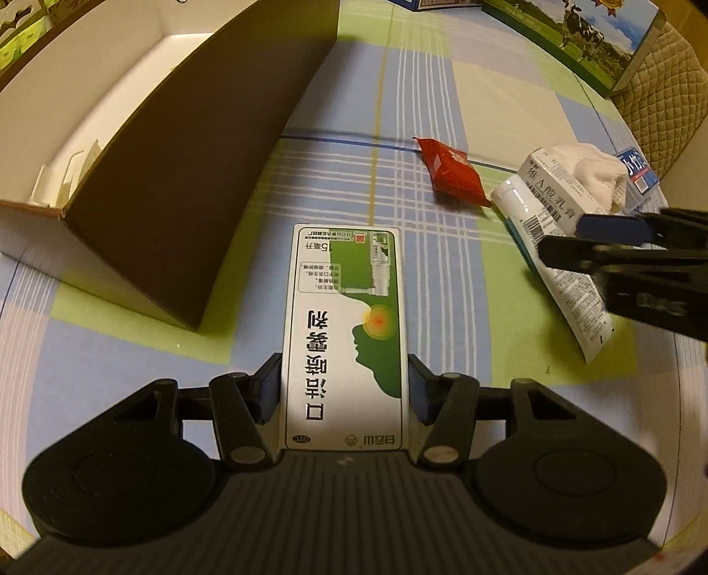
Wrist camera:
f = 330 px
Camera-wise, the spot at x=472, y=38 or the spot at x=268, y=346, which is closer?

The spot at x=268, y=346

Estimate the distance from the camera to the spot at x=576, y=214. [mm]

180 millimetres

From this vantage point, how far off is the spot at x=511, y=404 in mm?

80 millimetres

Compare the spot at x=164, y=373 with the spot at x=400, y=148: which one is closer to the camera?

The spot at x=164, y=373

